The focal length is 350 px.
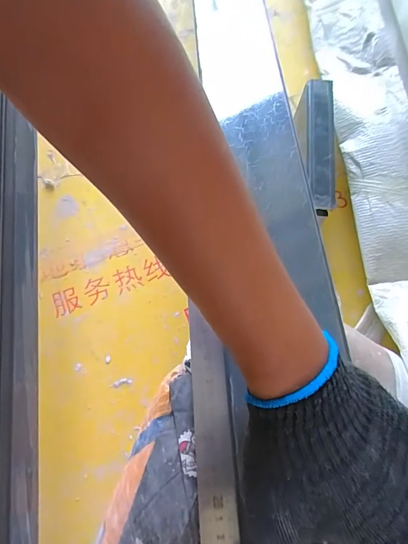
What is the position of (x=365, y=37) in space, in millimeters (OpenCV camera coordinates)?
(252, -367, 550)

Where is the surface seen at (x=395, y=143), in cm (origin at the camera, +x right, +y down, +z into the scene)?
(27.6, -18.6, 50.6)

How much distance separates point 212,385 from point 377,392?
0.388 ft

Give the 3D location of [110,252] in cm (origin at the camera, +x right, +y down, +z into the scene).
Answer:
(-14.9, -3.1, 55.8)

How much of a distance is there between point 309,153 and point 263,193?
0.792 ft

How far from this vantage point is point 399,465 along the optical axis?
0.617 ft

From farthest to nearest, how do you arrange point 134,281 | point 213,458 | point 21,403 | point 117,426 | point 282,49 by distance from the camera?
point 282,49, point 134,281, point 117,426, point 21,403, point 213,458

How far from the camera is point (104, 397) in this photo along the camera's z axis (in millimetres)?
495

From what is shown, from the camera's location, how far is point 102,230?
566 mm

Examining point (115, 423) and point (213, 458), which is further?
point (115, 423)

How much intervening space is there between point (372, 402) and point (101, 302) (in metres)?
0.419

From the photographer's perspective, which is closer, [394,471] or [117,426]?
[394,471]

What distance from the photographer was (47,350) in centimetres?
50.7

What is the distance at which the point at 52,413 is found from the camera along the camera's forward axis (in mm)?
478

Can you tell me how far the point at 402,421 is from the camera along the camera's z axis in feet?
0.682

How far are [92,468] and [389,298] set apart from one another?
1.513 feet

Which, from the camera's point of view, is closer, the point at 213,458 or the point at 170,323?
the point at 213,458

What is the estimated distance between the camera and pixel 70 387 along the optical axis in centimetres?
49.4

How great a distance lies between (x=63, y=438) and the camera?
471 millimetres

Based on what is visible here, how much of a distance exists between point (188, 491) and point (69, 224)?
1.445ft

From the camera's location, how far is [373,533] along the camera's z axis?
0.169 metres

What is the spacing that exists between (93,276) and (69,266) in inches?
1.64

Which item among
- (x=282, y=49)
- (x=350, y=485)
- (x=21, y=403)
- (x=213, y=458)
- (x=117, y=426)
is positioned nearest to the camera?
(x=350, y=485)
